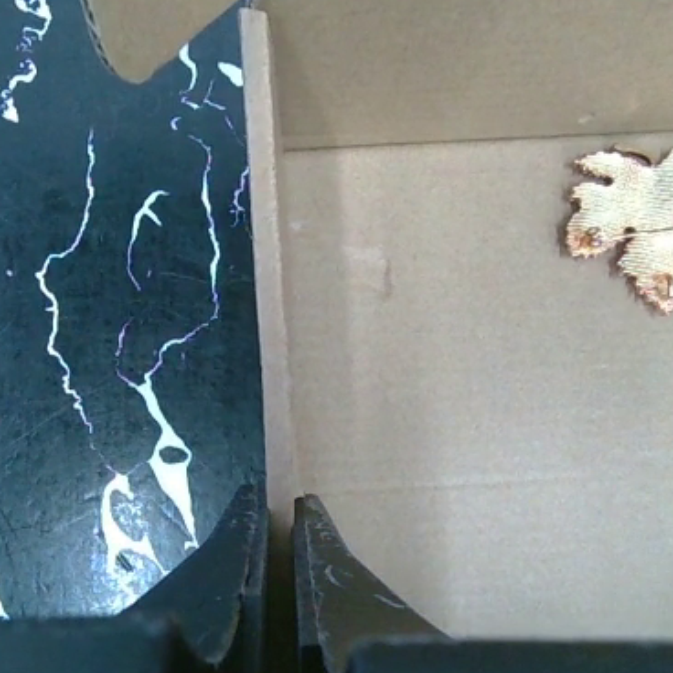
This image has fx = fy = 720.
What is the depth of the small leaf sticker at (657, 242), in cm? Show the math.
Real size ~ 4.0 cm
Edges: (650, 160), (663, 311)
Size in the image = sqrt((663 - 650)**2 + (311 - 160)**2) = 152 px
Depth = focal length * real size / size in the image = 720 * 4.0 / 152 = 18.9 cm
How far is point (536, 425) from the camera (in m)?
0.186
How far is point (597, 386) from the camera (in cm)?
18.6
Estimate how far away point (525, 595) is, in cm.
18.5
